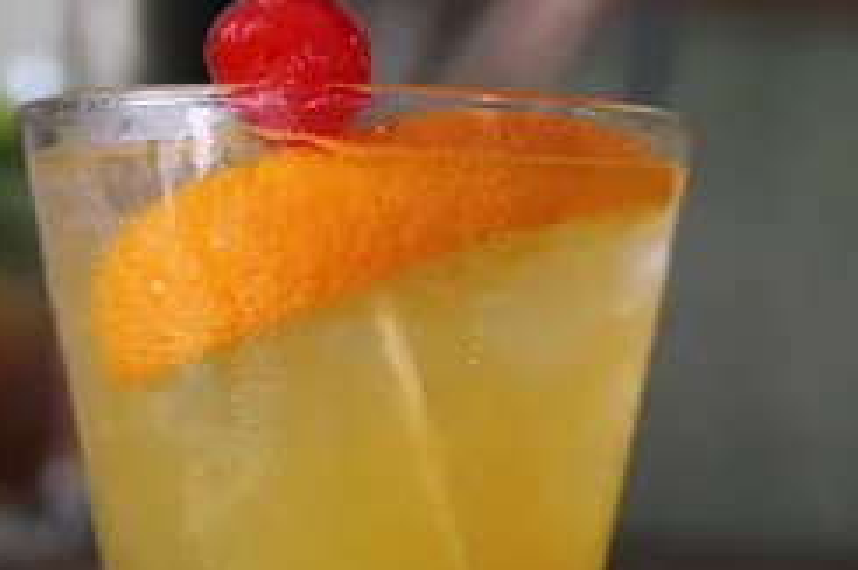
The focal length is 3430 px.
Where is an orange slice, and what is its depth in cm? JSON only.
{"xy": [348, 222], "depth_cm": 43.1}
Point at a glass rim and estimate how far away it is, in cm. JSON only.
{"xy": [372, 92], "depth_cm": 42.7}
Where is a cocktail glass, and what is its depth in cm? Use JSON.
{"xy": [351, 431], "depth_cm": 43.6}
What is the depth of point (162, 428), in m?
0.442
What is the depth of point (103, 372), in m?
0.452
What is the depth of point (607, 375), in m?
0.464
